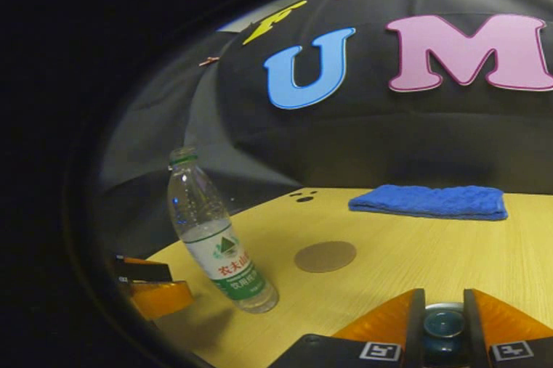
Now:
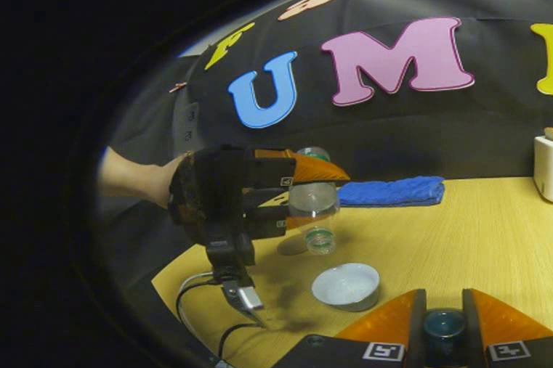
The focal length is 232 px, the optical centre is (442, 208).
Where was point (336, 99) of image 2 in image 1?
[394, 84]
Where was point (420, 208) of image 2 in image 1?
[484, 222]
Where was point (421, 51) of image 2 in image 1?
[503, 45]
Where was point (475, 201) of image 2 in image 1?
[547, 219]
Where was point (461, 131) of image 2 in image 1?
[532, 139]
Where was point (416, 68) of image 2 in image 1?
[496, 62]
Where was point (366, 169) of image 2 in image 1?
[412, 171]
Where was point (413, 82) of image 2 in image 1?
[491, 76]
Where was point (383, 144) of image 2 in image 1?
[441, 142]
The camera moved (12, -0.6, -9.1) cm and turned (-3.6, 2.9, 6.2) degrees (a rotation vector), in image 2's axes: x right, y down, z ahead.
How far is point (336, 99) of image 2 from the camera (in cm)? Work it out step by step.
Match in image 1: (394, 84)
Lens distortion: too large to triangulate
Depth by eye ≈ 54.6 cm
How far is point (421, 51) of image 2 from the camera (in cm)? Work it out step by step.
Match in image 1: (503, 45)
Lens distortion: too large to triangulate
Depth by eye ≈ 46.4 cm
